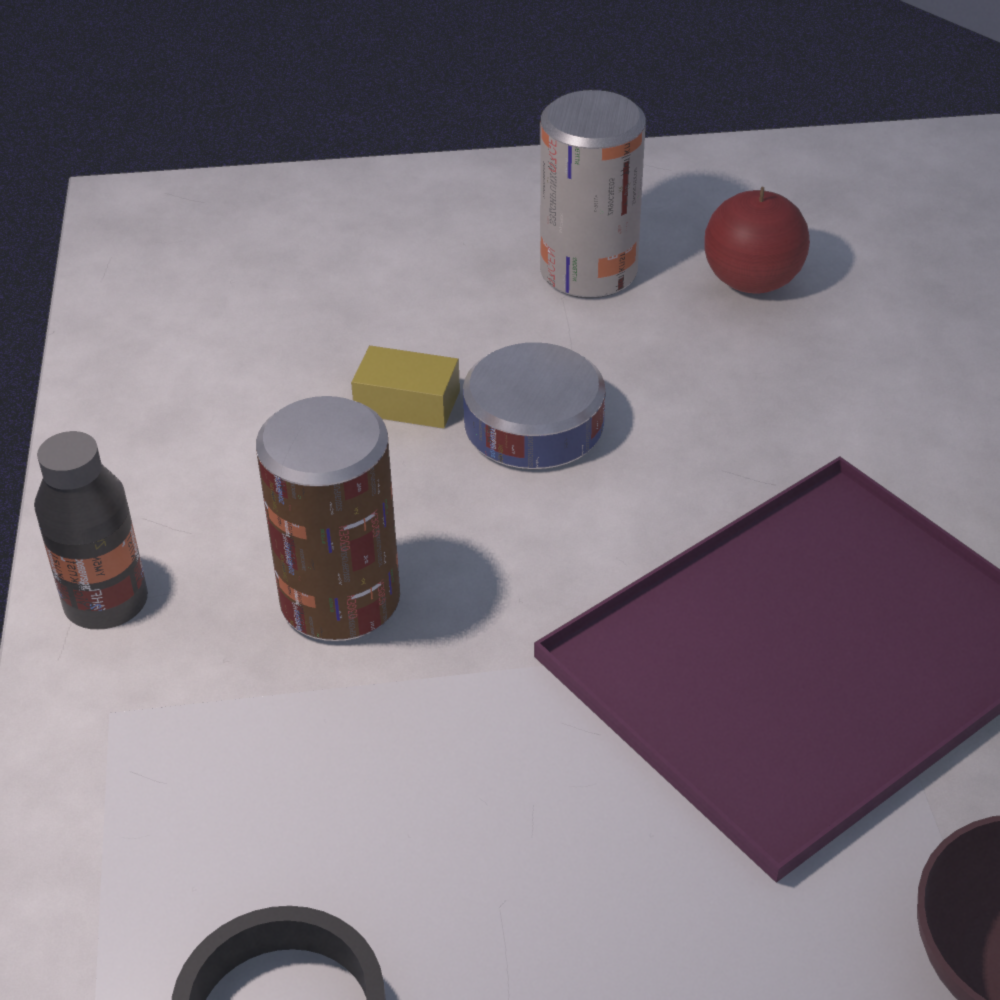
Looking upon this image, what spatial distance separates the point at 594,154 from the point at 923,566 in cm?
32.4

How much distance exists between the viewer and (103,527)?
2.807 feet

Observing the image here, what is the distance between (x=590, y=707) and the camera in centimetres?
85.6

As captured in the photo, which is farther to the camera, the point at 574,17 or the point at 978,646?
the point at 574,17

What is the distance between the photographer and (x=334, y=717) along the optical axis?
0.855 m

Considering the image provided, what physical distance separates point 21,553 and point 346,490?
237 millimetres

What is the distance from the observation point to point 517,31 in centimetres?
326.1

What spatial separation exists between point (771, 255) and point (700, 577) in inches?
10.14

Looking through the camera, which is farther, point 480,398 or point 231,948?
point 480,398

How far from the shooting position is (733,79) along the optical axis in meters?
3.117

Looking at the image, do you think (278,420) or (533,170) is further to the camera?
(533,170)

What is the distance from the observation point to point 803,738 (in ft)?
2.749

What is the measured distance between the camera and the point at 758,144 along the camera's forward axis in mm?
1246

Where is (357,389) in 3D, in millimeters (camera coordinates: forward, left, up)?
(1012, 86, 67)

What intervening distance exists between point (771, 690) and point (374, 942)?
24.4 cm

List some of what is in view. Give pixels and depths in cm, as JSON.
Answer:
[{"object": "tray", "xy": [795, 662], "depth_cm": 87.4}]

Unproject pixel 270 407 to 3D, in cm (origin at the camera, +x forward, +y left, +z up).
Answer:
(103.4, 14.2, 5.7)

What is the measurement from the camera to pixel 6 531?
2268 mm
